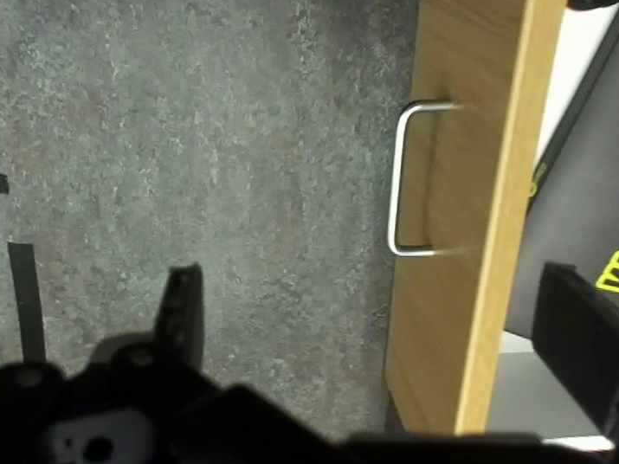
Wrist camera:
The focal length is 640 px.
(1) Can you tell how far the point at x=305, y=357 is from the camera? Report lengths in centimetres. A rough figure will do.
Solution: Looks like 147 cm.
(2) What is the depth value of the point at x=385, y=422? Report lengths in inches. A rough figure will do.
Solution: It's roughly 63 in from the lens.
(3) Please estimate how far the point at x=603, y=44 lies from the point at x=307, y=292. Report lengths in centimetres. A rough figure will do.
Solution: About 100 cm, straight-line.
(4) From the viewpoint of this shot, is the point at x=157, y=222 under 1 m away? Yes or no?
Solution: No
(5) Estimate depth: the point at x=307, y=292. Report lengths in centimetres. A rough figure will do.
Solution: About 138 cm from the camera.
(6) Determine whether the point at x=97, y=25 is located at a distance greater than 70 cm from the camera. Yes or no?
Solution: Yes
